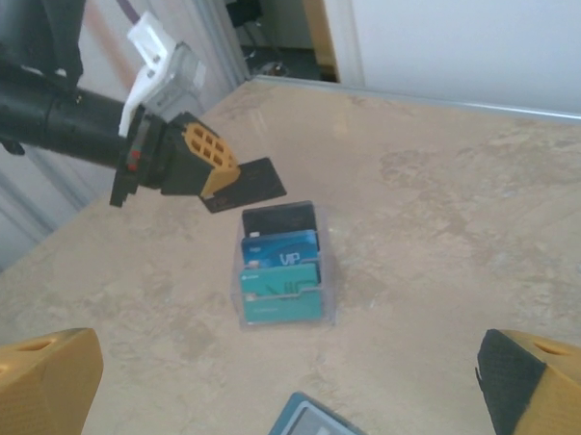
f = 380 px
[INFO] nearer the camera, the point at (33, 98) or the point at (418, 157): the point at (33, 98)
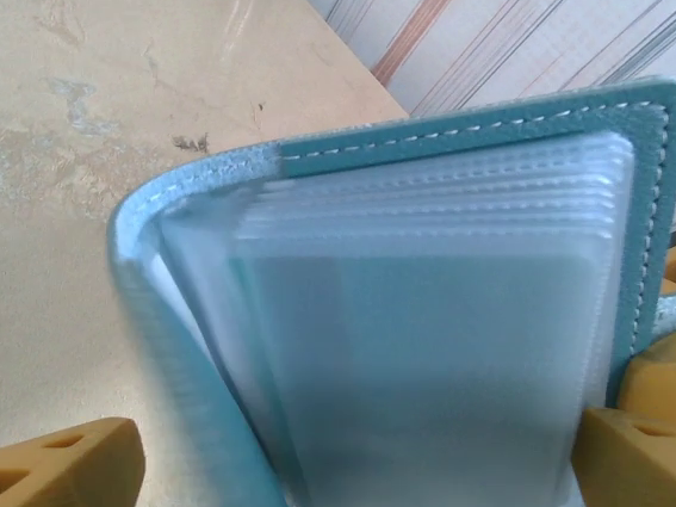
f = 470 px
[INFO] nearer the camera, the point at (20, 376) or the point at (637, 294): the point at (637, 294)
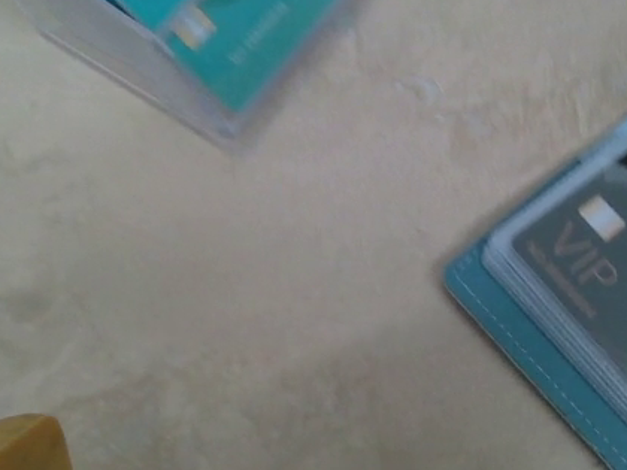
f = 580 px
[INFO] nearer the camera, the point at (442, 352) or the point at (100, 184): the point at (442, 352)
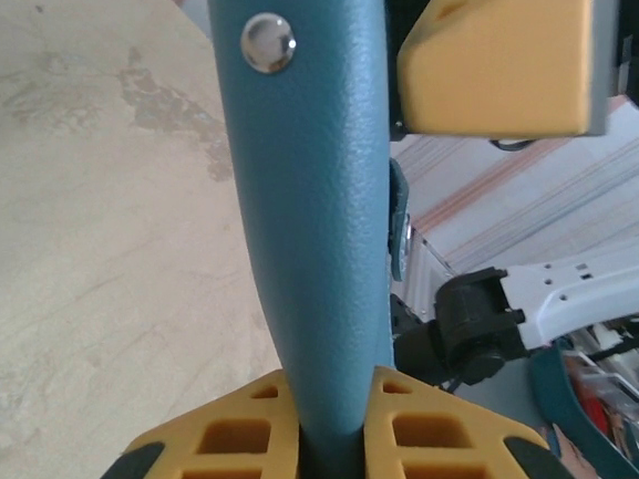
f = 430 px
[INFO] nearer the camera, the point at (147, 155) or the point at (226, 160): the point at (147, 155)
